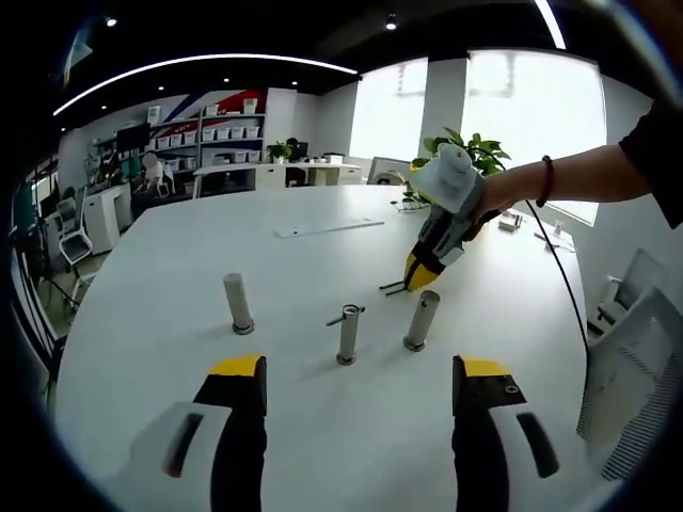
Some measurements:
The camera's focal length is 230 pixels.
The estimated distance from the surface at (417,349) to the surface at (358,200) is 74 cm.
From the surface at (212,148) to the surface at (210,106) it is 103 cm.
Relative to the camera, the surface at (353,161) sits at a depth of 413 cm.
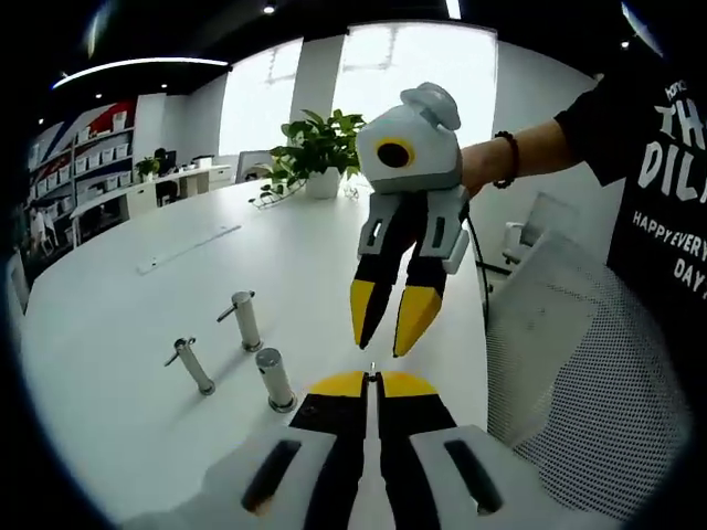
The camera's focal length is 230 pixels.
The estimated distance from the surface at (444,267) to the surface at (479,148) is 18 cm.
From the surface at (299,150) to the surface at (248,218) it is 32 cm.
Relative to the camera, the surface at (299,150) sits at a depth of 73 cm.
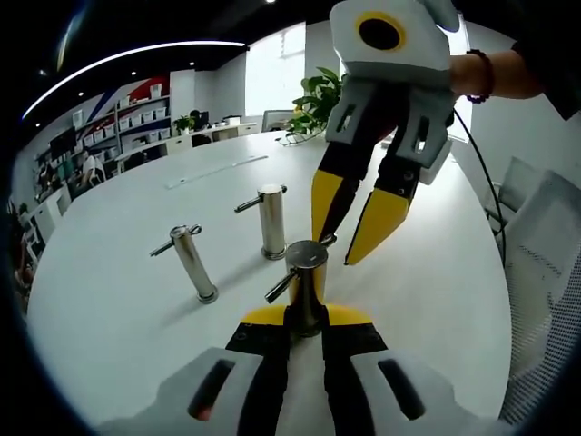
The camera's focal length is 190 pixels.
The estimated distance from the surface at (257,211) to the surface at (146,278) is 16 cm.
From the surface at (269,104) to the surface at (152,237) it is 388 cm.
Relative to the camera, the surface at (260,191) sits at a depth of 15 cm.
